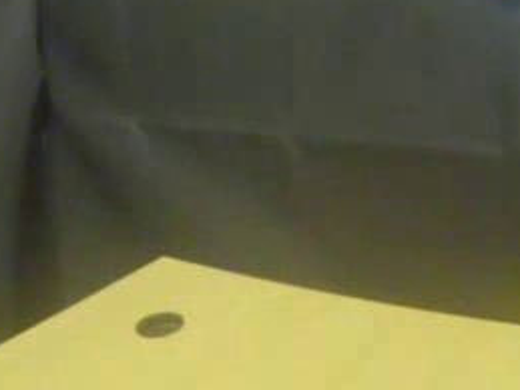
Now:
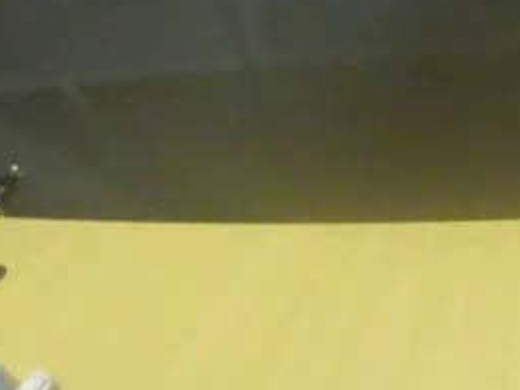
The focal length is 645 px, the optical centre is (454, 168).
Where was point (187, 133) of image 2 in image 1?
[418, 212]
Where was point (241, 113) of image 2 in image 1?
[489, 202]
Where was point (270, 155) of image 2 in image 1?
[509, 250]
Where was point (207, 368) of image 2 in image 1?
out of view
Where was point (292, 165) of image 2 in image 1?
out of view
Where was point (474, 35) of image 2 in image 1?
out of view
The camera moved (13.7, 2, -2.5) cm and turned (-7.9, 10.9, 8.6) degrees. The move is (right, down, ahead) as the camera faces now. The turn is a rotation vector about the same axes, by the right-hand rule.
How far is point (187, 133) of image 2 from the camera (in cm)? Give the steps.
Same point in image 1: (418, 212)
Lens distortion: too large to triangulate
Depth by eye ≈ 68.5 cm
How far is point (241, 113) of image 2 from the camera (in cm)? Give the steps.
Same point in image 1: (489, 202)
Lens distortion: too large to triangulate
Depth by eye ≈ 65.6 cm
